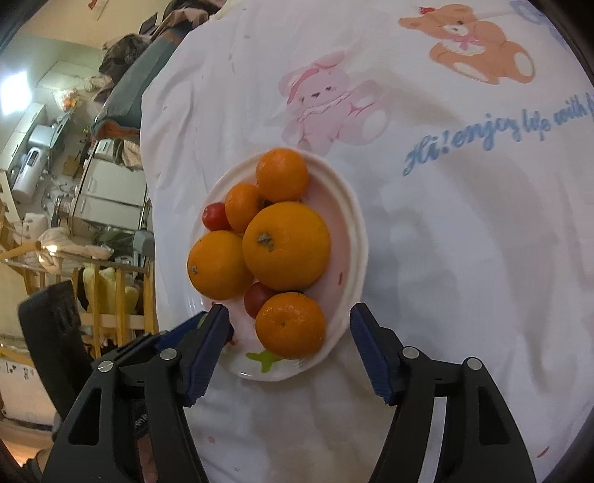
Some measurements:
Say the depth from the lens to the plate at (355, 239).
Around 143mm

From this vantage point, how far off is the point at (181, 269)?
Around 260mm

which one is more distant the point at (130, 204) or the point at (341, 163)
The point at (130, 204)

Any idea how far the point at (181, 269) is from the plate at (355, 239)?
Around 216mm

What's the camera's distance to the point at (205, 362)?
Around 79mm

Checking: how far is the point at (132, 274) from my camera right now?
Around 1801mm

